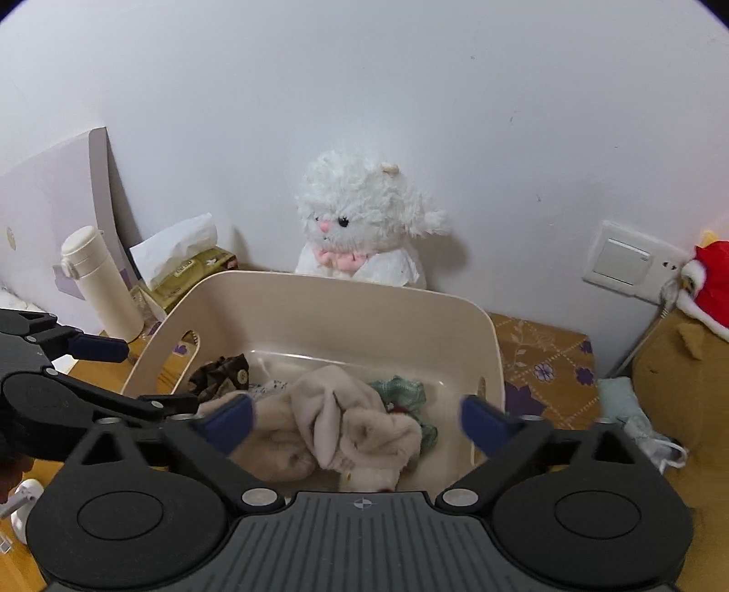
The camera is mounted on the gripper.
How much farther the spot at pixel [382, 57] is than the cream fleece cloth at [346, 428] from the camera: 4.4 cm.
Of the spot at pixel [576, 193] and the spot at pixel [508, 454], the more distant from the viewpoint is the spot at pixel [576, 193].
The spot at pixel [607, 265] is at a depth of 34.3 cm.
